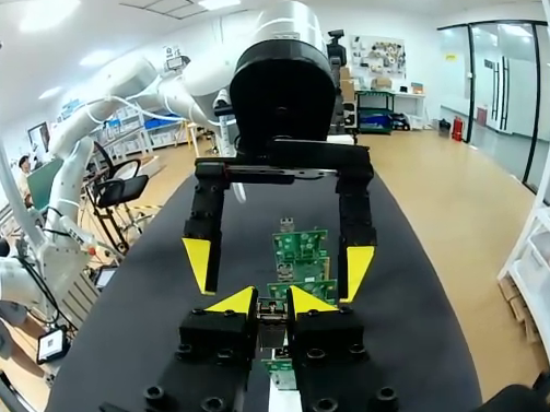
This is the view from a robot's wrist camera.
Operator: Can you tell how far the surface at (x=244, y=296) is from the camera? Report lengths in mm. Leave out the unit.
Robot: 102
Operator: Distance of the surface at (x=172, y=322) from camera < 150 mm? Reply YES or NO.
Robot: NO
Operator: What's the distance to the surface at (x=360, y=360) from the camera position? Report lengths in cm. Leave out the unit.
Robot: 6.1
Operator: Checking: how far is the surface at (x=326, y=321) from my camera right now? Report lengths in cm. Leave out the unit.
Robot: 7.6
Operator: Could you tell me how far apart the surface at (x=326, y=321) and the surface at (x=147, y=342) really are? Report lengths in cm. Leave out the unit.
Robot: 36.6
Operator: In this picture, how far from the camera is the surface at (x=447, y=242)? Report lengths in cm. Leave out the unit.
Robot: 129.6
